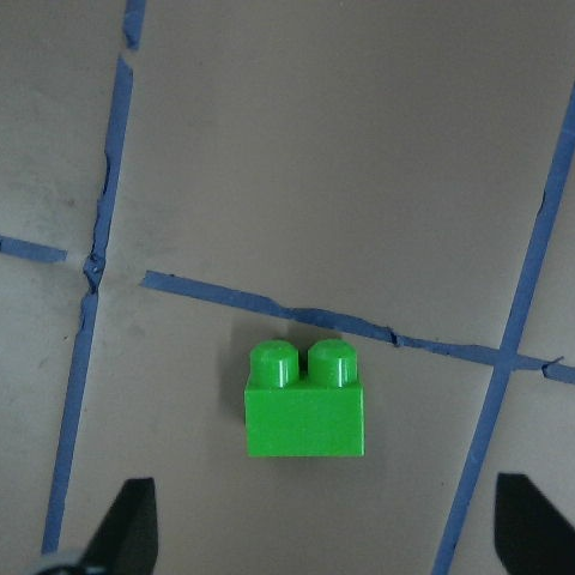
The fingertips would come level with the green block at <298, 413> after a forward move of 13 centimetres.
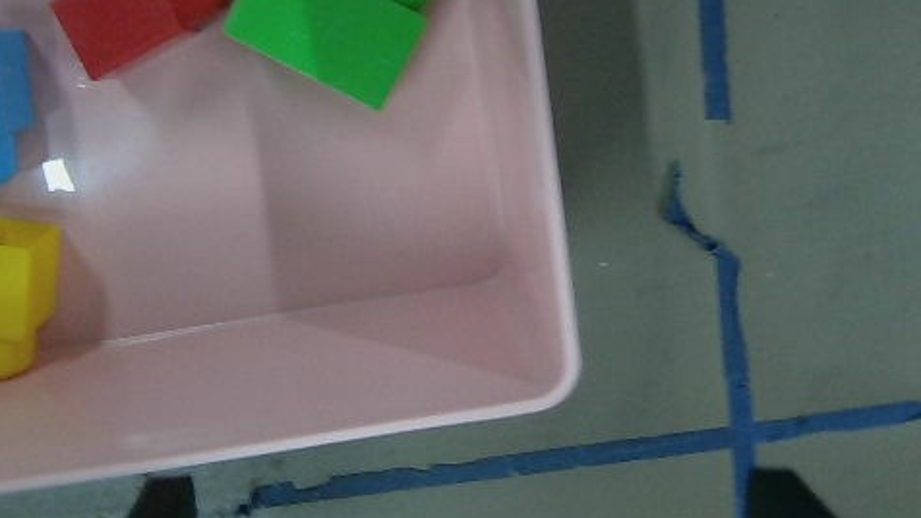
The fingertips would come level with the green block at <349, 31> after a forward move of 16 centimetres.
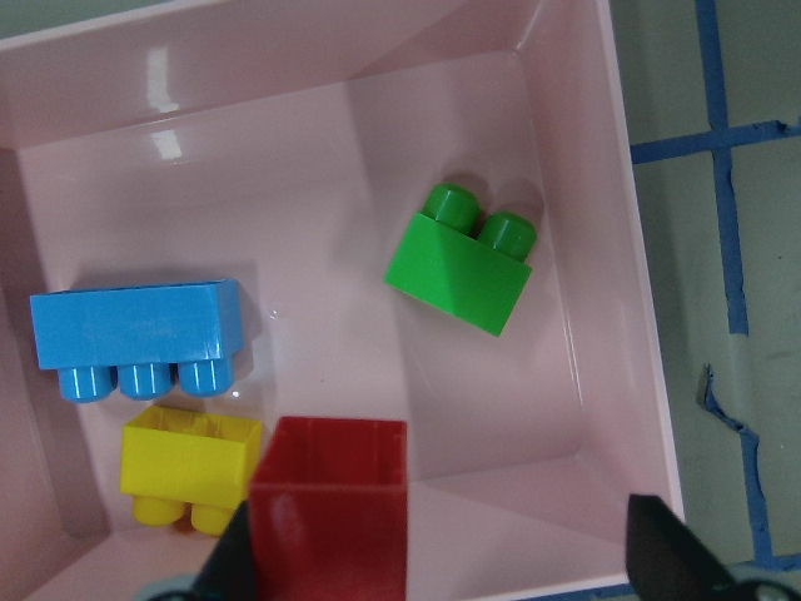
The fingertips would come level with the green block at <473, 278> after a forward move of 12 centimetres.
